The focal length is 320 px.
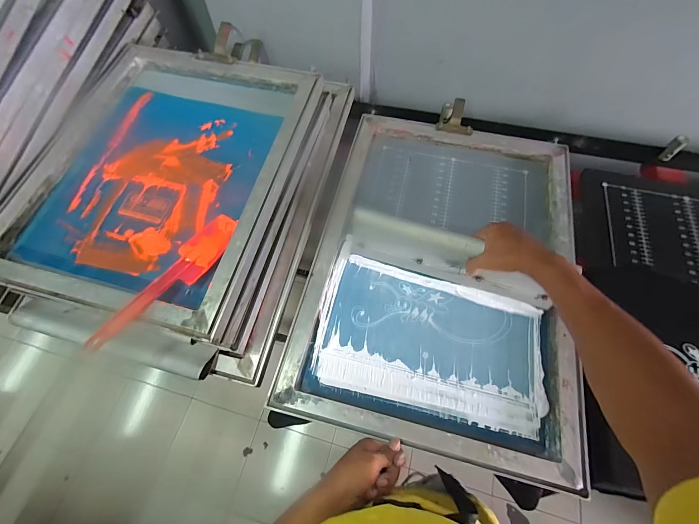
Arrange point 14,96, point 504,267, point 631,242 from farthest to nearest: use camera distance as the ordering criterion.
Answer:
point 631,242 > point 14,96 > point 504,267

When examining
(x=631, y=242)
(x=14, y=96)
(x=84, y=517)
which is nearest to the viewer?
(x=14, y=96)

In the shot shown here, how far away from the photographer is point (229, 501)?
3.669ft

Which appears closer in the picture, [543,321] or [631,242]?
[543,321]

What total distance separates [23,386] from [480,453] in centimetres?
170.2

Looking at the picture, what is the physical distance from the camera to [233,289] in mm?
452

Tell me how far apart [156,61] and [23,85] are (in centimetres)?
22.2

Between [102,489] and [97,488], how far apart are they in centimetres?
1.8

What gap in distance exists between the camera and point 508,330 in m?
0.551

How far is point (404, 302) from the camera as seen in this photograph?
577 mm

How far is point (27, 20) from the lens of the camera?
506 millimetres

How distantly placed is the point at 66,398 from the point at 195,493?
655 millimetres

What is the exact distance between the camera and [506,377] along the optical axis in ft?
1.704

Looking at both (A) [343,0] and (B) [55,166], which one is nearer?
(B) [55,166]

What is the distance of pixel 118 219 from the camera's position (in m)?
0.516

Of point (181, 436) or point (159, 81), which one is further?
point (181, 436)

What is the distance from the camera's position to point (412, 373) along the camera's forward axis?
0.524 meters

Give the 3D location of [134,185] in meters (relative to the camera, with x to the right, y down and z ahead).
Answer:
(-0.365, -0.130, 0.541)

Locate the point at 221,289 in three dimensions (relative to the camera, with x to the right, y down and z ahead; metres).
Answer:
(-0.178, 0.038, 0.442)

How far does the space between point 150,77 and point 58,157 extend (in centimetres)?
23.3

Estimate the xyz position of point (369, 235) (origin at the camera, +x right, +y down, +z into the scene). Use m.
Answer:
(0.034, -0.046, 0.550)

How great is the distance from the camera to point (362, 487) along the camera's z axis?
0.402 metres

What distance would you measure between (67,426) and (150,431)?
0.291 m
